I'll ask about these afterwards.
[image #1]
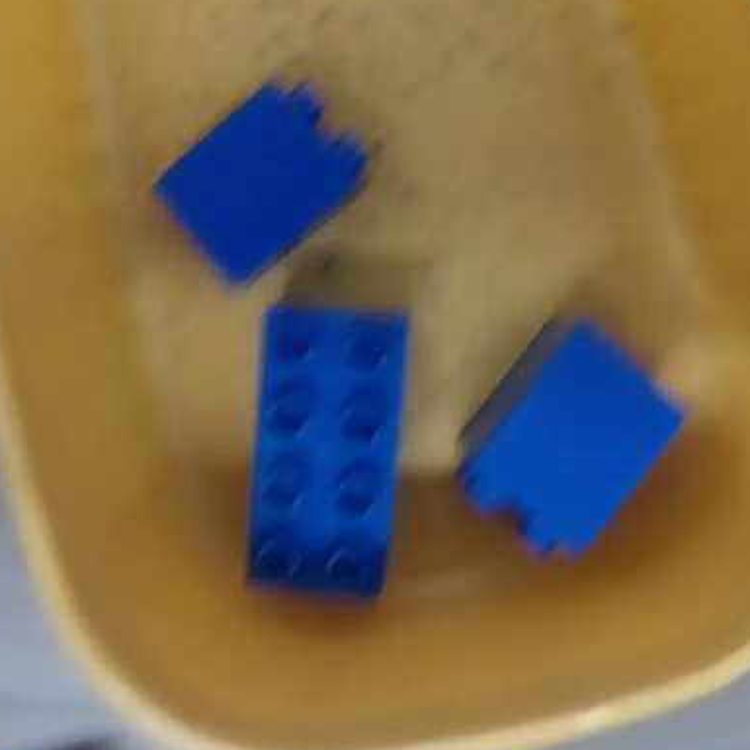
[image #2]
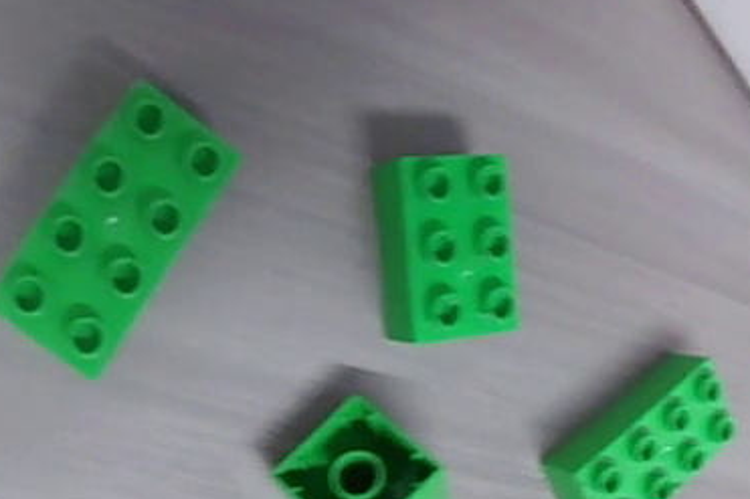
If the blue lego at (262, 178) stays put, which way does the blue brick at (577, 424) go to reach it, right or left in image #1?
Left.

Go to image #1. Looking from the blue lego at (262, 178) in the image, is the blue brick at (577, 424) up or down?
Down.

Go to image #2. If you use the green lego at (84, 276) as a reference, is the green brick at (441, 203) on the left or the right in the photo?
Right.

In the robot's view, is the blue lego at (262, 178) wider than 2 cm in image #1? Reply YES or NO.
YES.

